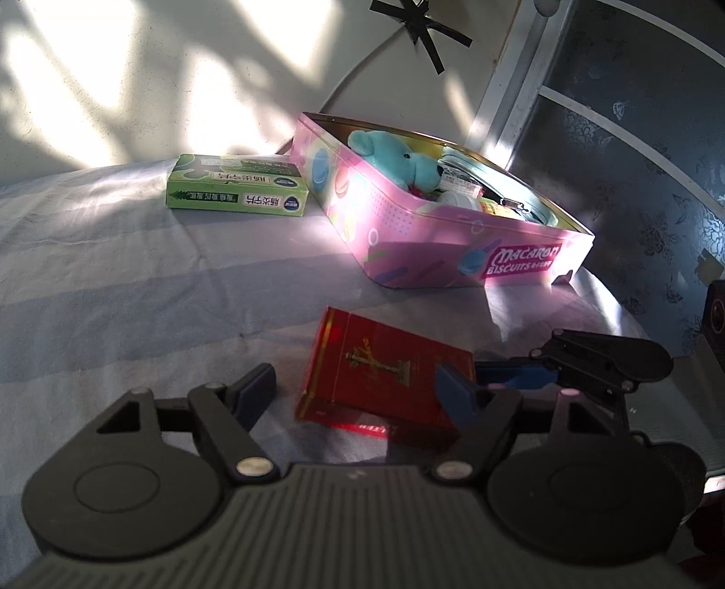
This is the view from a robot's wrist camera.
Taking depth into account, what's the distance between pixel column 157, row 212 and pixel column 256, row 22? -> ~26.4 cm
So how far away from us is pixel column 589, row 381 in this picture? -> ~14.8 cm
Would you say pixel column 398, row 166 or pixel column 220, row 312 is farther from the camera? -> Pixel column 398, row 166
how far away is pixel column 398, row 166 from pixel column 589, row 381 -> ~21.0 cm
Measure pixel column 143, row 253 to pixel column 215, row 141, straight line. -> ~24.8 cm
